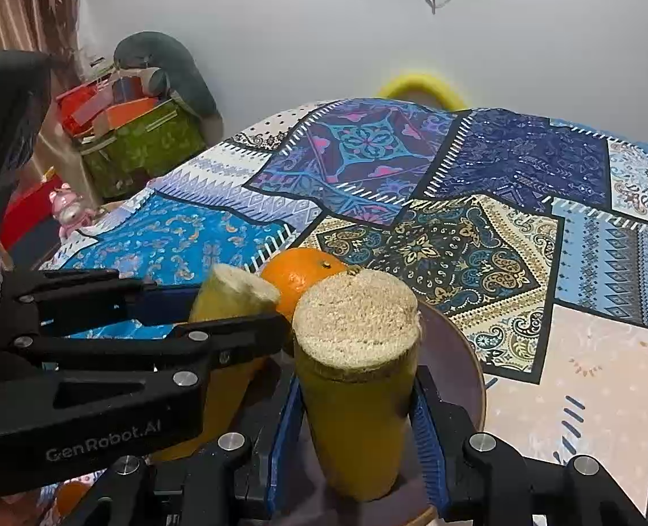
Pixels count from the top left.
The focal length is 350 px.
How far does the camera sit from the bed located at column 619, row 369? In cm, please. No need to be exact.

Depth: 16 centimeters.

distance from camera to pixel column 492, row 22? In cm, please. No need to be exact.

Maybe 83 centimeters.

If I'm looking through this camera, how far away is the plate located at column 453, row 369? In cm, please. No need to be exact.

19 centimeters from the camera.

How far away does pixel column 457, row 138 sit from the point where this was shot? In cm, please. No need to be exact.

43 centimeters.

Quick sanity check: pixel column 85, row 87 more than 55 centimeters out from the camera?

yep

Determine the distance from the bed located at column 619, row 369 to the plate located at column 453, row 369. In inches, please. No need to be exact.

Estimated: 5 inches.

